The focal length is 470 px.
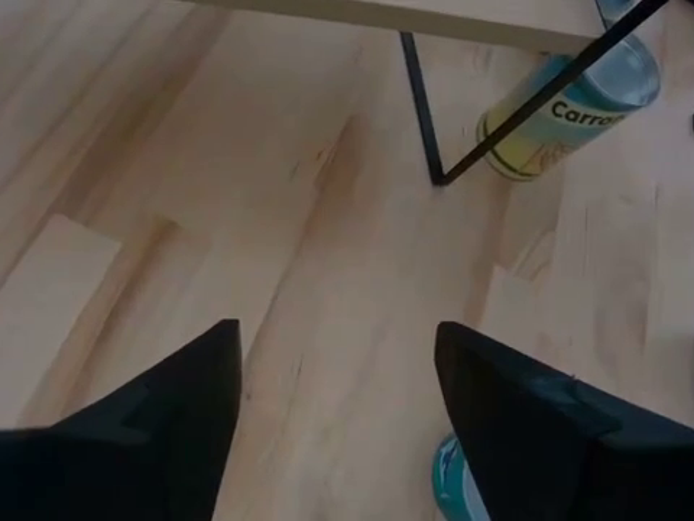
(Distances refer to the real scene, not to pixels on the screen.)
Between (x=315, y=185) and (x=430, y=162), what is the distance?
9.5 centimetres

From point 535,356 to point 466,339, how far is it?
27.1cm

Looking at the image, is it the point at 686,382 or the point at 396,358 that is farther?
the point at 686,382

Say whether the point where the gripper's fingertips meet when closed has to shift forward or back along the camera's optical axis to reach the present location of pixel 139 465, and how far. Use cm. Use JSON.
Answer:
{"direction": "back", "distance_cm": 6.0}

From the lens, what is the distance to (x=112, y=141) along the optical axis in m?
0.28

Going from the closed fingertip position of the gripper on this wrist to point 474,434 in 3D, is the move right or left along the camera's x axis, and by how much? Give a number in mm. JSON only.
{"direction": "right", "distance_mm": 24}

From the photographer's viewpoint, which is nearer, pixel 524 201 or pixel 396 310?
pixel 396 310

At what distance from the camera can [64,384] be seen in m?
0.23

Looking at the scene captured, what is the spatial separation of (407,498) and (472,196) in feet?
0.71

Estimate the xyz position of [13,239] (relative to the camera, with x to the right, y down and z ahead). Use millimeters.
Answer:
(-184, -12, 241)

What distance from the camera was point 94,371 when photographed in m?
0.23

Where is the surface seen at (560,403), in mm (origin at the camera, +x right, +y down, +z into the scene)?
(31, 21, 71)

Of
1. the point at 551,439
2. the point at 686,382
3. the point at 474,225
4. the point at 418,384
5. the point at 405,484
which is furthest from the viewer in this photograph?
the point at 686,382

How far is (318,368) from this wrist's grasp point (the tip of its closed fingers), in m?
0.18

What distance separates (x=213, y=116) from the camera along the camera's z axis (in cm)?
30.9

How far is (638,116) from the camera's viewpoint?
472 mm

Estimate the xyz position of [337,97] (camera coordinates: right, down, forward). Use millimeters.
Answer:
(-8, -121, 351)

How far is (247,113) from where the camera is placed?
319 mm

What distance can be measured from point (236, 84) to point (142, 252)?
13.9 centimetres

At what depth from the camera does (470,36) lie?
0.21 m

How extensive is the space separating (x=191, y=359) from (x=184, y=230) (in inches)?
8.41

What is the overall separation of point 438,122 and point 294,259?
172mm

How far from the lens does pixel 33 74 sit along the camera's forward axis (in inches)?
10.77

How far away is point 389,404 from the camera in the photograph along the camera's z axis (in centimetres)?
28.9

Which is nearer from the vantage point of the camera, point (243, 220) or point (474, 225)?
point (243, 220)

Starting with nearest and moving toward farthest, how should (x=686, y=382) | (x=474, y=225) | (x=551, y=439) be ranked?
(x=551, y=439)
(x=474, y=225)
(x=686, y=382)

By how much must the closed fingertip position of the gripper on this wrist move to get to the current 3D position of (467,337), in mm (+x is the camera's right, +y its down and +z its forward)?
(24, -4, -13)
